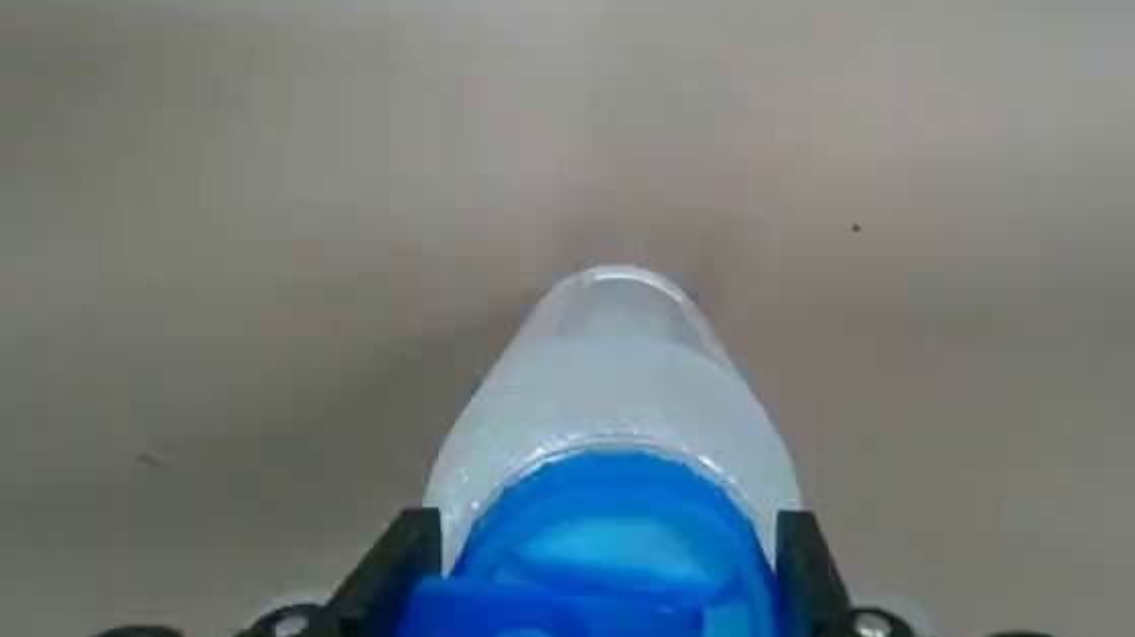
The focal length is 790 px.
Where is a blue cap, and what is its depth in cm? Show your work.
Position in the image: (602, 621)
Opposite edges: (413, 596), (776, 610)
Size in pixels = √((776 - 413)² + (610 - 596)²) = 363 px
Real size ≈ 5.9 cm
Distance = focal length · real size / size in pixels = 790 · 5.9 / 363 = 12.8 cm
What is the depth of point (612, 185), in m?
0.394
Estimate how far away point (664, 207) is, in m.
0.397
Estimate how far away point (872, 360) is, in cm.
41.3
